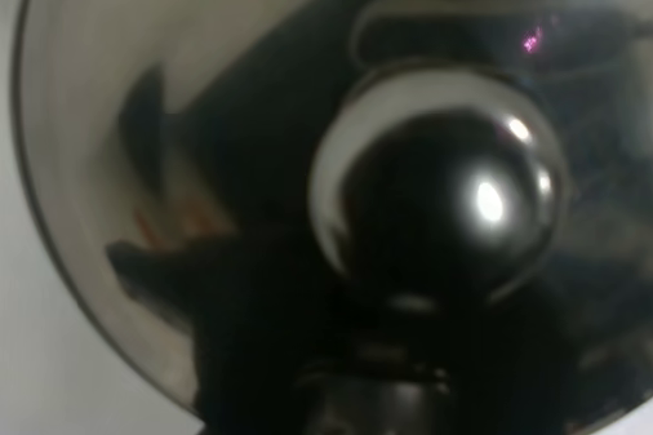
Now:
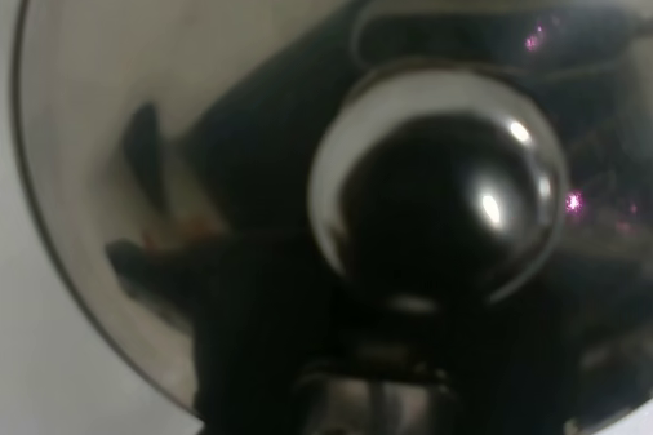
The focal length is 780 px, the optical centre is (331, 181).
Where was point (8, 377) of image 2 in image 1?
[76, 353]
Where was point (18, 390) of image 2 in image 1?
[84, 365]
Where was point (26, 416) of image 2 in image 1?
[89, 389]
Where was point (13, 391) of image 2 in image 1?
[79, 366]
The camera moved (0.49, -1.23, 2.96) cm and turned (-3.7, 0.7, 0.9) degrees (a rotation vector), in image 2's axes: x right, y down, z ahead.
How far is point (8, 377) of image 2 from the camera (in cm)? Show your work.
In image 1: (76, 353)
Lens distortion: small
With the camera's turn undone = (76, 353) rotated by (3.7, -0.7, -0.9) degrees = (71, 305)
Shift in y = 305 - 377 = -72 px
Pixels from centre = 305 - 181 = 124 px
Depth = (focal length · move down - pixels from centre · move ahead) / shift = (780 · (-1.23) - 124 · 2.96) / (-72) = (-959.4 - 367.04) / (-72) = -1326.44 / (-72) = 18.4 cm
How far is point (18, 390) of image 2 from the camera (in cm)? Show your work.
In image 1: (84, 365)
Lens distortion: small
With the camera's turn undone = (84, 365) rotated by (3.7, -0.7, -0.9) degrees = (79, 317)
Shift in y = 317 - 390 = -73 px
Pixels from centre = 317 - 181 = 136 px
Depth = (focal length · move down - pixels from centre · move ahead) / shift = (780 · (-1.23) - 136 · 2.96) / (-73) = (-959.4 - 402.56) / (-73) = -1361.96 / (-73) = 18.7 cm
